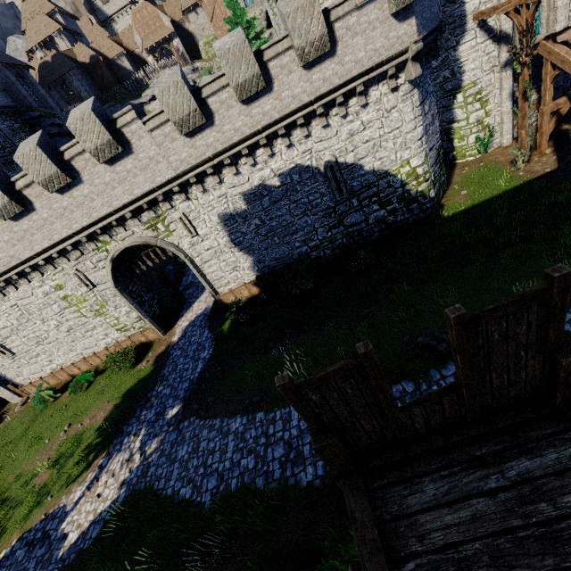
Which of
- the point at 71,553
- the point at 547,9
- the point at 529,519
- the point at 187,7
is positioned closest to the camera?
the point at 529,519

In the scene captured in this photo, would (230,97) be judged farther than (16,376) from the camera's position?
No

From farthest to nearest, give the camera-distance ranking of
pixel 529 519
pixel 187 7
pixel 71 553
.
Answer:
pixel 187 7 > pixel 71 553 > pixel 529 519

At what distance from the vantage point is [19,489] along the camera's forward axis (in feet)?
47.3

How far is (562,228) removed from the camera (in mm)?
11930

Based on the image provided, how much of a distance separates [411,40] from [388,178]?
5.82 meters

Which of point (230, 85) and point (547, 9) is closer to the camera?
point (230, 85)

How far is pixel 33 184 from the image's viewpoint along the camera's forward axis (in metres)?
13.7

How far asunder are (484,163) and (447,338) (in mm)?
16439

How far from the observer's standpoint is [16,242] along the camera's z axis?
15117mm

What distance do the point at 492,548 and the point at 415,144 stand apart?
16.3m

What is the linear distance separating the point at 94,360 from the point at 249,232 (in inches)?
595

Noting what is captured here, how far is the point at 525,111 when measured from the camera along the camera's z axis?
49.4 ft

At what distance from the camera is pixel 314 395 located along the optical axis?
129 inches

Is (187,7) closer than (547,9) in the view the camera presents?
No

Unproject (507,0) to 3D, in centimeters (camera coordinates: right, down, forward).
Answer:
(1050, -1349, 1352)

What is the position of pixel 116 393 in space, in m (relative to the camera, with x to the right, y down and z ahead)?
(-10.00, 6.41, 16.89)

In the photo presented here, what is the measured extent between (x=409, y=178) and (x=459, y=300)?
8506 millimetres

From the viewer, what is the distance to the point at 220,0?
42.1 meters

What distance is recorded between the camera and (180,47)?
46688mm

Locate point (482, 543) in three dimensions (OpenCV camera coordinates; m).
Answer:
(2.16, 2.84, 3.14)

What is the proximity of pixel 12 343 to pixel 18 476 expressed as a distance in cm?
855

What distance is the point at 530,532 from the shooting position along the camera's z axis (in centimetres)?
305
